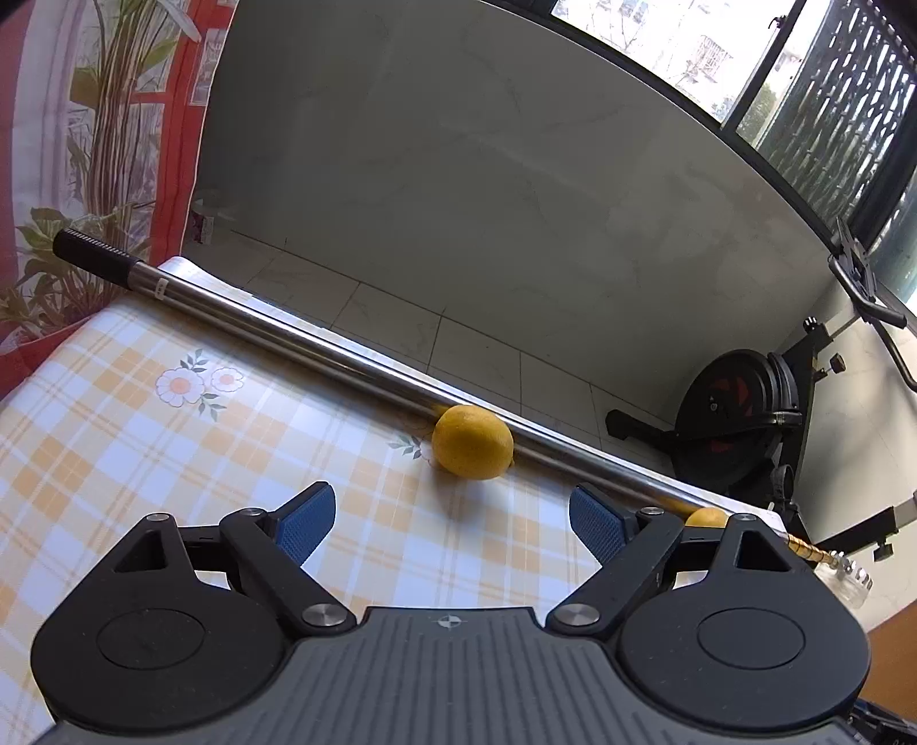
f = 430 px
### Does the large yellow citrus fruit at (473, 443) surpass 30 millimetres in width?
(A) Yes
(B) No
(A)

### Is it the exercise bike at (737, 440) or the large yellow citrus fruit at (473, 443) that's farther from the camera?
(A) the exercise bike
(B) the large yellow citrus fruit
(A)

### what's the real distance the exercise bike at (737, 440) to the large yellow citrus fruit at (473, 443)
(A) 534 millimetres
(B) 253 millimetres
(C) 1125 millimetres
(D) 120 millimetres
(C)

